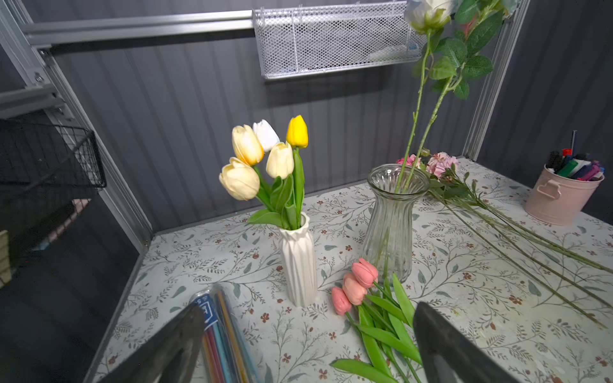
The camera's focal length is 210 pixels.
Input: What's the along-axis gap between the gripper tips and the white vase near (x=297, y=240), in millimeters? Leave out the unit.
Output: 206
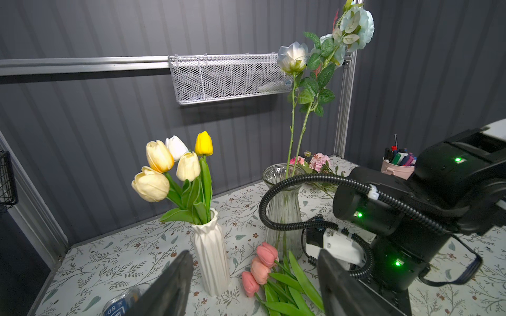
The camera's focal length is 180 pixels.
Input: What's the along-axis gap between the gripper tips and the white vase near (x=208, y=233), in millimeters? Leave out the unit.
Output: 173
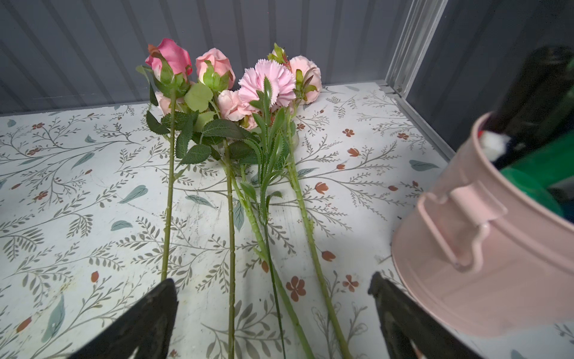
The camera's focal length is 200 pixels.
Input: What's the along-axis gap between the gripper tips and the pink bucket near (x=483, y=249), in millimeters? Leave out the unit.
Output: 17
